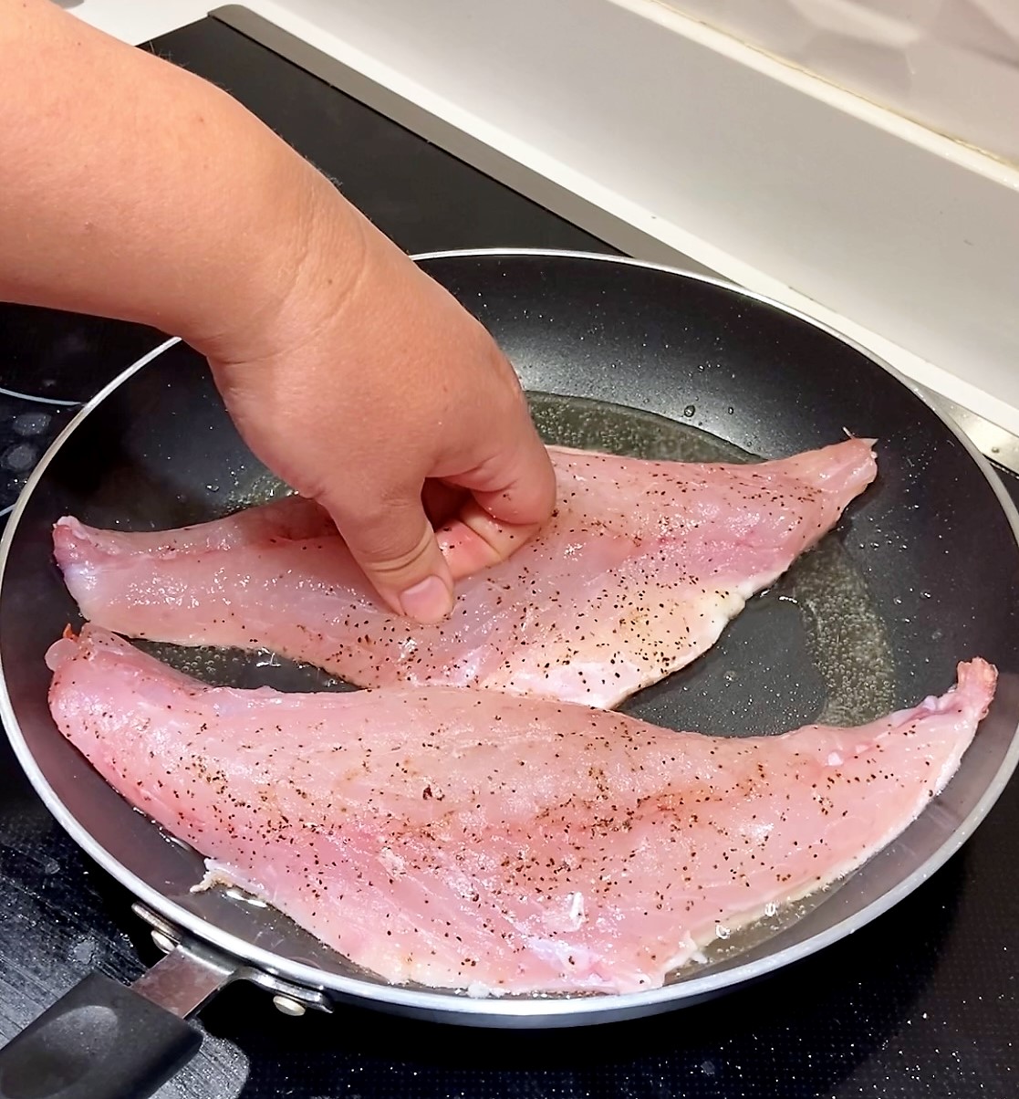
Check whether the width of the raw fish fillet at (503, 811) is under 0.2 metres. Yep
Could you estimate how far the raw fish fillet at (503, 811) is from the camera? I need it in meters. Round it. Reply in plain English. The raw fish fillet at (503, 811) lies at roughly 0.46 metres from the camera.
